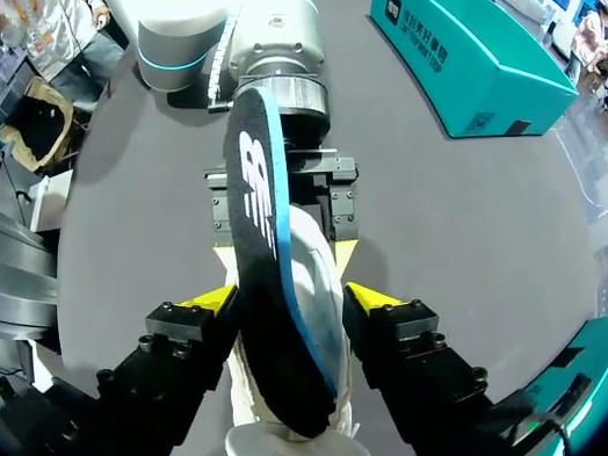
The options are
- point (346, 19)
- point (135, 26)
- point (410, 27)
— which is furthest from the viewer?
point (346, 19)

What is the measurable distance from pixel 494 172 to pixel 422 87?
176 millimetres

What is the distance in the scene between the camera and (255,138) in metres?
0.099

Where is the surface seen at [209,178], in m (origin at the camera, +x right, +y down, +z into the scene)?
(-0.081, -0.042, 0.197)

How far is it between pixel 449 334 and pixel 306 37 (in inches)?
13.08

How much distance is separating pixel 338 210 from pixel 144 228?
229 mm

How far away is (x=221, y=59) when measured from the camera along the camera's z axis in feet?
0.608

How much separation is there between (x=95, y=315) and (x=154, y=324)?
0.280m

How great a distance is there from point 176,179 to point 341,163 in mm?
205

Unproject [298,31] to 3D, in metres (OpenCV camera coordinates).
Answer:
(-0.002, -0.169, 0.165)

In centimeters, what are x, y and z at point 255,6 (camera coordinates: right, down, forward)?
(-4.3, -20.6, 15.8)

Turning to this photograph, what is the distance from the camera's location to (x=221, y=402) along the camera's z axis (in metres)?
0.204

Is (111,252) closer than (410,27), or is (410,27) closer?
(111,252)

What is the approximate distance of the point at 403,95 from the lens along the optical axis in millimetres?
311

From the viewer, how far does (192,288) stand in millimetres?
239

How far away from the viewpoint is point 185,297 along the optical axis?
236mm

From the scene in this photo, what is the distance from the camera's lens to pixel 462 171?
275 mm

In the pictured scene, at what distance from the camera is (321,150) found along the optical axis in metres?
0.196

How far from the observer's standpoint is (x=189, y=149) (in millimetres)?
287

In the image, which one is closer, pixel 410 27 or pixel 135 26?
pixel 135 26

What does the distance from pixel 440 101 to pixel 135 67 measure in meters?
0.598

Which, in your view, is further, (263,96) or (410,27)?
(410,27)

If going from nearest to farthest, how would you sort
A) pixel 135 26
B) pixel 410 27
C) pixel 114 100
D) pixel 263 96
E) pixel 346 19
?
1. pixel 263 96
2. pixel 135 26
3. pixel 410 27
4. pixel 114 100
5. pixel 346 19
